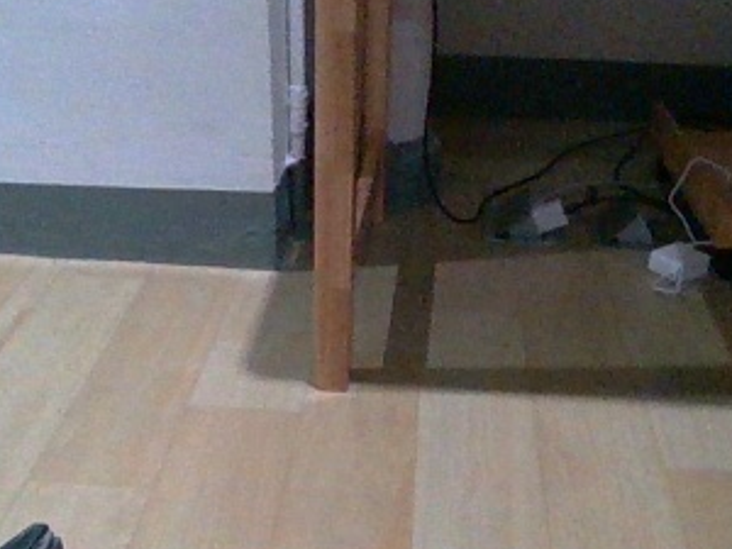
### Check which of the point at [652, 362] and the point at [411, 20] is farther from the camera. Answer in JSON.
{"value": "point at [411, 20]"}

### How far away does the point at [47, 335] sit from the point where this was shot in cm? Answer in JSON.
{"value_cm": 111.4}

### Distance of the point at [552, 450] from the lens in cm? Answer in JSON.
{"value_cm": 95.1}

